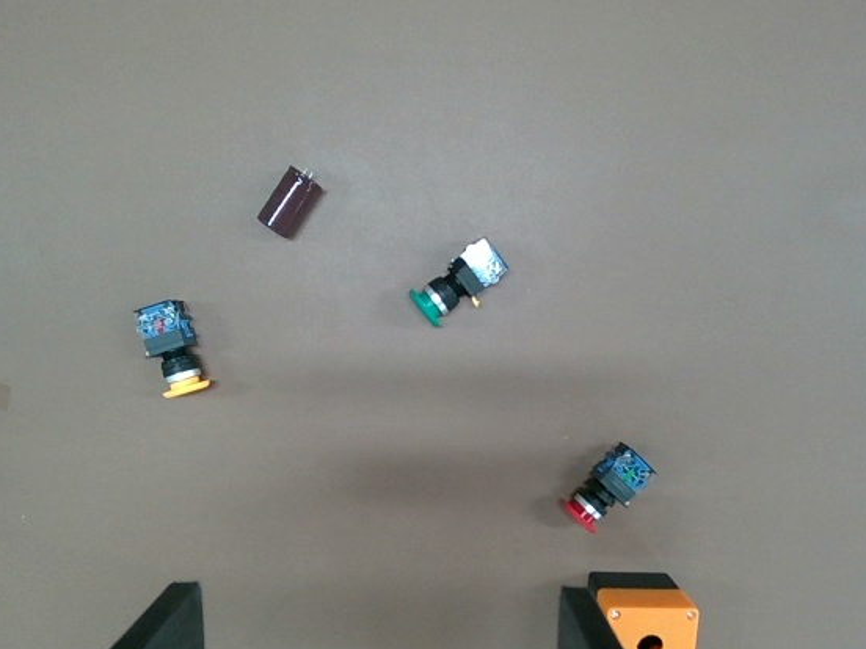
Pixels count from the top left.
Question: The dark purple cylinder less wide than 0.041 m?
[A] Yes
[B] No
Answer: [A]

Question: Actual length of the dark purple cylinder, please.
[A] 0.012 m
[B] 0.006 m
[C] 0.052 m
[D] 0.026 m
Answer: [C]

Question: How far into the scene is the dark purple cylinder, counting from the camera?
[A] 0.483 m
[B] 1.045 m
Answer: [A]

